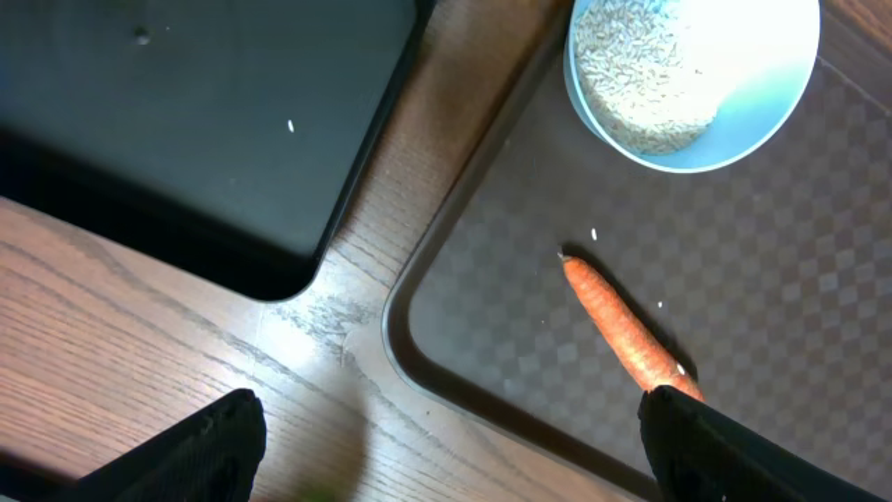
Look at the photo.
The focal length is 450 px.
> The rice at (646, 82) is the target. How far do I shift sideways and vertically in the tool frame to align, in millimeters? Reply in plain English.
To center the rice at (646, 82) on the tool axis, the gripper moves 104 mm to the right and 48 mm up.
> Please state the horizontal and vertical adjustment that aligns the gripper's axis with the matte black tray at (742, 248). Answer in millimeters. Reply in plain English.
To center the matte black tray at (742, 248) on the tool axis, the gripper moves 181 mm to the right and 48 mm down.
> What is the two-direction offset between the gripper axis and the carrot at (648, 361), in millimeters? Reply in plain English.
The alignment correction needed for the carrot at (648, 361) in the gripper's own frame is 116 mm to the right and 100 mm down.
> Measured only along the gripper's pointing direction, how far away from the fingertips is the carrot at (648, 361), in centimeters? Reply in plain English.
Depth-wise, along the approach, the carrot at (648, 361) lies in front of the fingers by 13.7 cm.
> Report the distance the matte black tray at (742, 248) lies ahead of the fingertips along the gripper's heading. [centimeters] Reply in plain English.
The fingertips would draw even with the matte black tray at (742, 248) after a forward move of 18.0 cm.
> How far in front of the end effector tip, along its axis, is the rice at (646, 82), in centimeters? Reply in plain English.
The approach depth from the fingertips to the rice at (646, 82) is about 18.4 cm.
